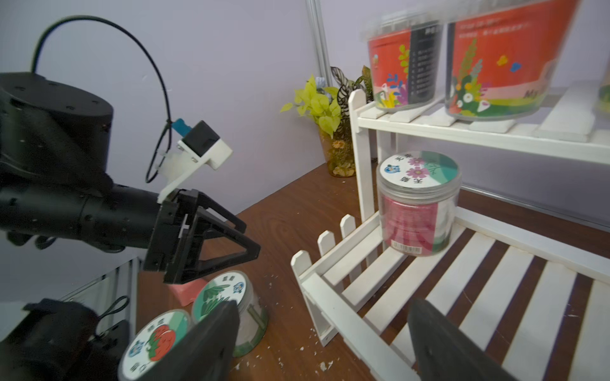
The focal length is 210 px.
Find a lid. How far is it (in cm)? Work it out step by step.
Position in the image: (227, 286)
Endpoints: (194, 301), (246, 289)
Size in the image = √((246 − 194)² + (301 − 289)²) = 53 px
Actual size ≈ 8.1 cm
Depth = focal length × actual size / size in the image = 210 × 8.1 / 53 = 32.1 cm
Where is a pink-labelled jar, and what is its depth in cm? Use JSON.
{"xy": [418, 176], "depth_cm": 22.2}
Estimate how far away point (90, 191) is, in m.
0.20
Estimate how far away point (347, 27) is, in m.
0.63
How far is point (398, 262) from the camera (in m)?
0.25
